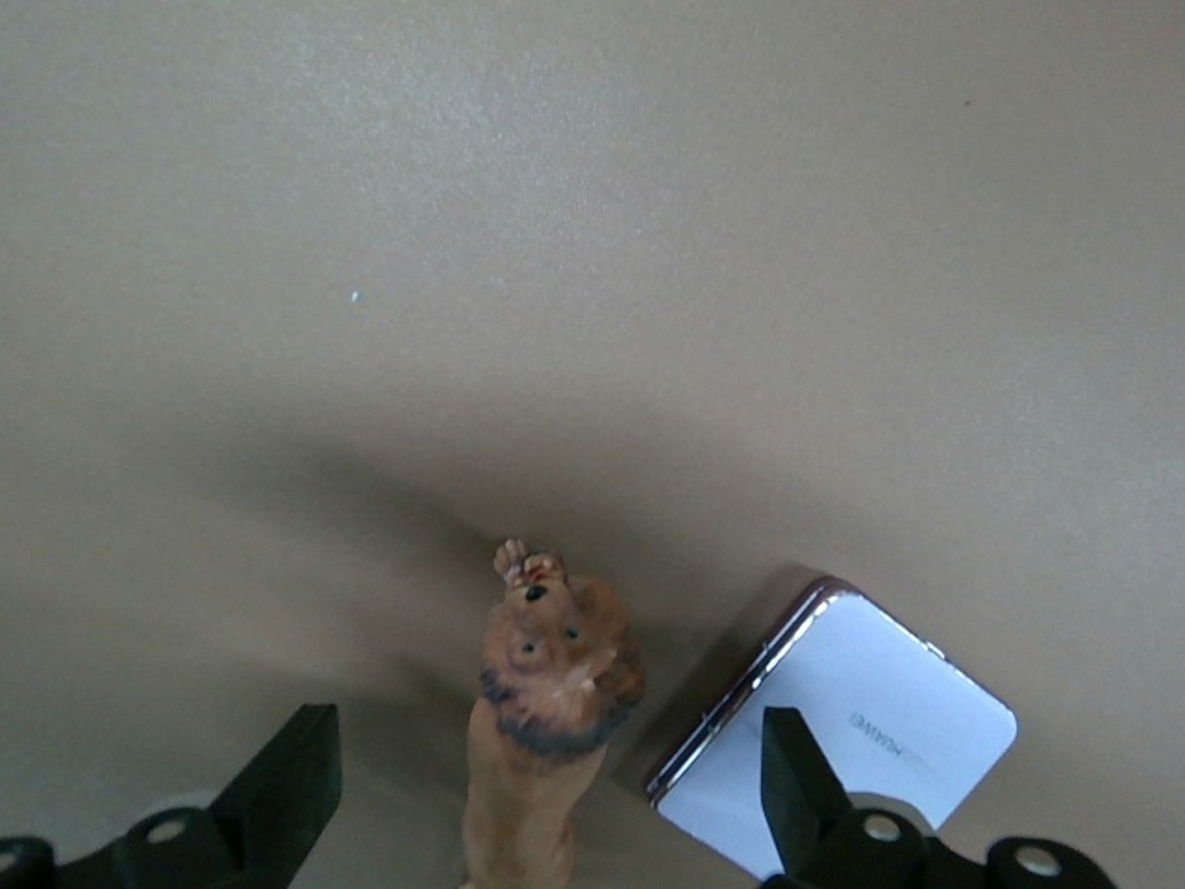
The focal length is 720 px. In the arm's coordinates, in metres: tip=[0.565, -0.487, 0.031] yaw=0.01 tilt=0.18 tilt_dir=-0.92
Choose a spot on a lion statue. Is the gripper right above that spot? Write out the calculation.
Lion statue: pixel (541, 712)
Going straight down, the gripper lands at: (553, 723)
Offset right in the image ≈ -0.003 m
Offset up in the image ≈ 0.017 m
Image right, in the arm's axes = (cos(yaw), sin(yaw)) = (cos(0.01), sin(0.01)) = (1.000, 0.010)
Image up, in the arm's axes = (-sin(yaw), cos(yaw)) = (-0.010, 1.000)
Move = offset right × image right + offset up × image up = -0.003 × (1.000, 0.010) + 0.017 × (-0.010, 1.000) = (-0.003, 0.017) m
Target = tip + move = (0.565, -0.487) + (-0.003, 0.017) = (0.562, -0.470) m
Length of the move = √((-0.003)² + 0.017²) = 0.017 m
Lined up (within 0.02 m)? 0.017 < 0.02, so yes
